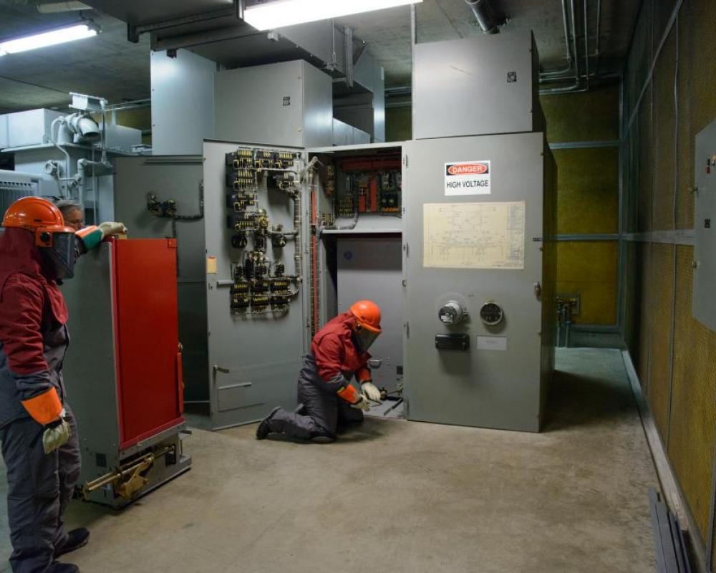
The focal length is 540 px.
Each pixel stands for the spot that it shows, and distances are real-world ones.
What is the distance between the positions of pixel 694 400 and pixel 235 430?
2.92 meters

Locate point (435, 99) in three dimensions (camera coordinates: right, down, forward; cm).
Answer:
(55, -132, 381)

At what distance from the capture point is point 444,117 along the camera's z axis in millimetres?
3807

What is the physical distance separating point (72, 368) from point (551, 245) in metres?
3.79

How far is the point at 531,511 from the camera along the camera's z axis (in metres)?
2.72

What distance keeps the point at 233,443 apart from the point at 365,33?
418cm

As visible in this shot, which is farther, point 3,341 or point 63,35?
point 63,35

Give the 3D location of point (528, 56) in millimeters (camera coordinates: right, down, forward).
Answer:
(1120, -1509, 3549)

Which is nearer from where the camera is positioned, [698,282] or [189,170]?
[698,282]

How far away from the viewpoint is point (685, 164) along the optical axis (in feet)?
8.19

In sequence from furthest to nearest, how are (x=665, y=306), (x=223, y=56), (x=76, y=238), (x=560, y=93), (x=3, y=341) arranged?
1. (x=560, y=93)
2. (x=223, y=56)
3. (x=665, y=306)
4. (x=76, y=238)
5. (x=3, y=341)

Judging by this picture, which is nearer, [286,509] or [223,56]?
[286,509]

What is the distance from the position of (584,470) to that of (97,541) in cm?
264

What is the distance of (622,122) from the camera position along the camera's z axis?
6.52m

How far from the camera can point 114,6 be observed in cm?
343

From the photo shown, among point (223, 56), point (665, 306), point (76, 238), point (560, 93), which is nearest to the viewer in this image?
point (76, 238)

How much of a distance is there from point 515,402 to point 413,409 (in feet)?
2.44

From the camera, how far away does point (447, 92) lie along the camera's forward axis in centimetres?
377

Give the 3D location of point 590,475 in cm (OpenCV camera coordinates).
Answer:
(134, 109, 312)

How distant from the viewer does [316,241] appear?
14.3ft

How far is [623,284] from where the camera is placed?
20.5ft

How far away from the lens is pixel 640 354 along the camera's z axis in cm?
437

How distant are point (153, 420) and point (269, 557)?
1044mm
